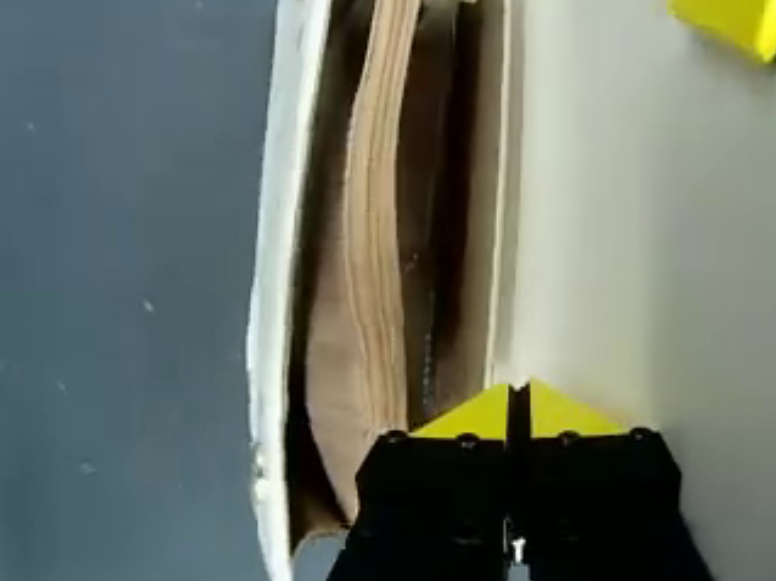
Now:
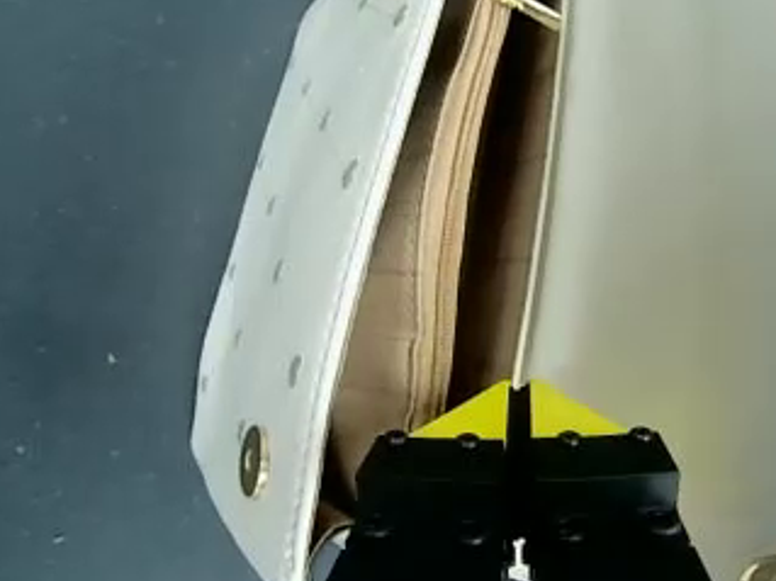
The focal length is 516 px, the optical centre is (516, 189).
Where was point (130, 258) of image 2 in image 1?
[166, 219]
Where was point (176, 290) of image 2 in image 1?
[207, 248]
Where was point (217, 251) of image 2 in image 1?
[247, 214]
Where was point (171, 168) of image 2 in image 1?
[206, 139]
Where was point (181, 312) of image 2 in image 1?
[210, 268]
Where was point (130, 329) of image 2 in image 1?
[163, 282]
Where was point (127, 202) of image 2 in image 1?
[165, 170]
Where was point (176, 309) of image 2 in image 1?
[206, 266]
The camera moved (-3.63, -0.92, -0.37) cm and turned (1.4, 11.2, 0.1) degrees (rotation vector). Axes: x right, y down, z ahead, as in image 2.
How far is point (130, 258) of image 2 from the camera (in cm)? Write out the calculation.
In image 1: (166, 219)
Lens distortion: too large to triangulate
Depth by eye ≈ 15.7 cm
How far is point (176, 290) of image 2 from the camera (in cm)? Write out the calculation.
In image 1: (207, 248)
Lens distortion: too large to triangulate
Depth by eye ≈ 16.8 cm
